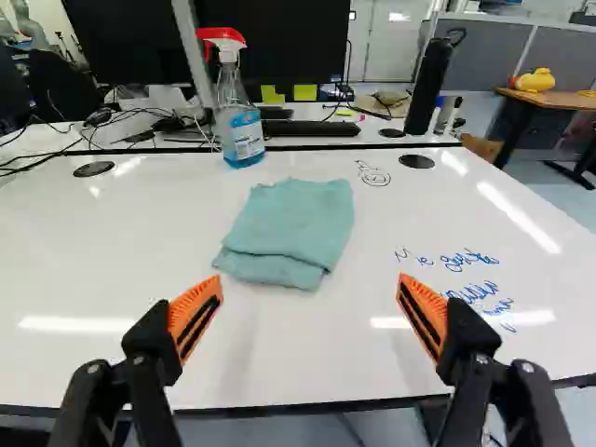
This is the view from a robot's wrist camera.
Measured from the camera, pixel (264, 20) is 560 mm away.
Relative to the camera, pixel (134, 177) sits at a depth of 488 mm.
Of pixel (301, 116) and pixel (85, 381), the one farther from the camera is pixel (301, 116).
